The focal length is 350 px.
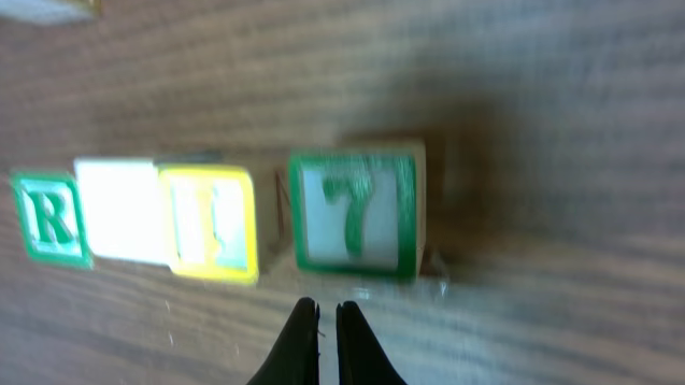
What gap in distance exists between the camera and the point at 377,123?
104mm

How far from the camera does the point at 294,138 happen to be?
0.369 feet

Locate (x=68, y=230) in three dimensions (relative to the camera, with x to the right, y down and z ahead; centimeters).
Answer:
(-8.7, 1.2, 10.9)

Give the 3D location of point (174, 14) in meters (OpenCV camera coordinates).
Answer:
(-0.057, -0.060, 0.117)

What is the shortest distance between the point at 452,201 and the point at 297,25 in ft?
0.23

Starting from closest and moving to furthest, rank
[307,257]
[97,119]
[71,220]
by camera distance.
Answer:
[307,257] < [71,220] < [97,119]

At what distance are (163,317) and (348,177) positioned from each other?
11.7 cm

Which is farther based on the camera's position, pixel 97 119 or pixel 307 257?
pixel 97 119

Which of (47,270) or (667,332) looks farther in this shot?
(47,270)

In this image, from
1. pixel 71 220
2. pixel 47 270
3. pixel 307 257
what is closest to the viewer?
pixel 307 257

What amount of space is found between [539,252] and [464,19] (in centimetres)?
6.7

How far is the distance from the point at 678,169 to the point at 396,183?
0.231 feet

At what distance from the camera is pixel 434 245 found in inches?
4.18

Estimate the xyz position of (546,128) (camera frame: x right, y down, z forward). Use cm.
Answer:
(5.4, -1.7, 9.1)

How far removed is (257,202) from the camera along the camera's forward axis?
88mm

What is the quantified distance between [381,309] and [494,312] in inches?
1.36

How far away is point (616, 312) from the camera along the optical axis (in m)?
0.10

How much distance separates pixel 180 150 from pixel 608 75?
0.433ft

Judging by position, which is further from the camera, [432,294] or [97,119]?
[97,119]

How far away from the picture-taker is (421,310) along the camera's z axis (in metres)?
0.11

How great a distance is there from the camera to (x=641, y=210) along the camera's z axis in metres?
0.09

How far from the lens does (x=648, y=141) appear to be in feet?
0.28

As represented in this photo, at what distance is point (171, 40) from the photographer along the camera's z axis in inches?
4.69
